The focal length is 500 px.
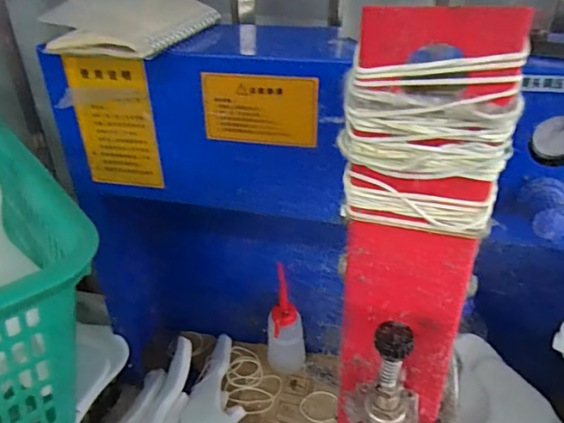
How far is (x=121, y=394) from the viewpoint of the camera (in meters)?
0.67

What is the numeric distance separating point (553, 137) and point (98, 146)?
0.40 meters

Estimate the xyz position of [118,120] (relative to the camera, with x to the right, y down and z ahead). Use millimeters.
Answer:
(-156, -86, 465)

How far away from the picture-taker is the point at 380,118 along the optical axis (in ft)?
0.67

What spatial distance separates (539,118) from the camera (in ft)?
1.24

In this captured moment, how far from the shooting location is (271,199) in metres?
0.47

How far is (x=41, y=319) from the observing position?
1.138 feet

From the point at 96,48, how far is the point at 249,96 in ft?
0.43

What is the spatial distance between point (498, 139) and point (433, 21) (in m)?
0.05

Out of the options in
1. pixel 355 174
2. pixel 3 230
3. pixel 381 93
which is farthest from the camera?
pixel 3 230

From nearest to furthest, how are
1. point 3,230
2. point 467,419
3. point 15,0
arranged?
1. point 3,230
2. point 467,419
3. point 15,0

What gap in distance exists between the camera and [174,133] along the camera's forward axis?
45.9cm

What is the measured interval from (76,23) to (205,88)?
11.8 centimetres

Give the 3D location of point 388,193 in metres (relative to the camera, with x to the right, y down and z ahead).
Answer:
(0.046, -0.008, 0.221)

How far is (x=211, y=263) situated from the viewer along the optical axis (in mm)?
749

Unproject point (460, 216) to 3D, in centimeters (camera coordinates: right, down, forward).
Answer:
(7.6, 0.2, 21.5)

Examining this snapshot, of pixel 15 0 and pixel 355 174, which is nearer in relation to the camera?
pixel 355 174

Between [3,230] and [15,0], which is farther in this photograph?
[15,0]

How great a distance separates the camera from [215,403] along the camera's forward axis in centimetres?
58.5

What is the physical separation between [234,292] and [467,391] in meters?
0.37

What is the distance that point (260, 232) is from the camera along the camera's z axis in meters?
0.77

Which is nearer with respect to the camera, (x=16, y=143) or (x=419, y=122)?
(x=419, y=122)
